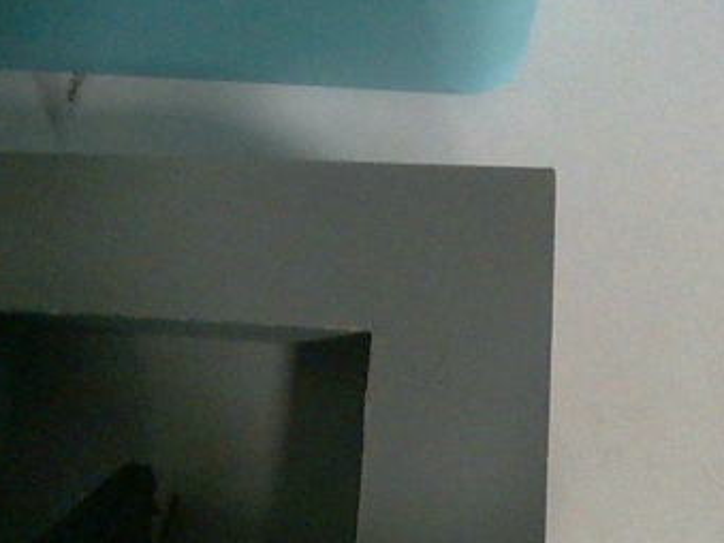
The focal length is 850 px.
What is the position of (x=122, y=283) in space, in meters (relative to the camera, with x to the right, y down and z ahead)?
(-0.029, 0.001, 0.103)

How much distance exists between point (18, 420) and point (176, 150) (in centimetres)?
10.2

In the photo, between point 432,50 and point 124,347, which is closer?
point 124,347

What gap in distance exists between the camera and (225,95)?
204 mm

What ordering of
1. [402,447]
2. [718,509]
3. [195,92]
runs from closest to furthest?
1. [402,447]
2. [718,509]
3. [195,92]

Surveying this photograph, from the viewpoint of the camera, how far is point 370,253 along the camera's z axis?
0.100m

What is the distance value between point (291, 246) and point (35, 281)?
0.032 metres

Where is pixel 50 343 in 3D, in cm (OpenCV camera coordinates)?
(-4.1, 1.0, 11.4)

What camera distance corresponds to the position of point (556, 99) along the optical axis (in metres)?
0.193

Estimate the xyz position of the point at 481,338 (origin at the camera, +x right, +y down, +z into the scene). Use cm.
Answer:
(1.4, 0.8, 9.6)

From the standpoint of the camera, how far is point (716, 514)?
16.8cm

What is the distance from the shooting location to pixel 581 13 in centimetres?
19.7

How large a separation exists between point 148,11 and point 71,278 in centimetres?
8.2

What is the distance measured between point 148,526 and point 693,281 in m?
0.129

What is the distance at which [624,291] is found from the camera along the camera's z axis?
0.594ft

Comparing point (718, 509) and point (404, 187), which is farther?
point (718, 509)

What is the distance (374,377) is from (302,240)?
19 mm

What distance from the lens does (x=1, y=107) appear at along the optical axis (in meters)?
0.210

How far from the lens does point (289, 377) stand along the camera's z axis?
0.108 metres

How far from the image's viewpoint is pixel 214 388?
4.32 inches

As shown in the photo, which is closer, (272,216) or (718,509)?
(272,216)

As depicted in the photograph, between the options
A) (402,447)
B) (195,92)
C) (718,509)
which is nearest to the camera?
(402,447)
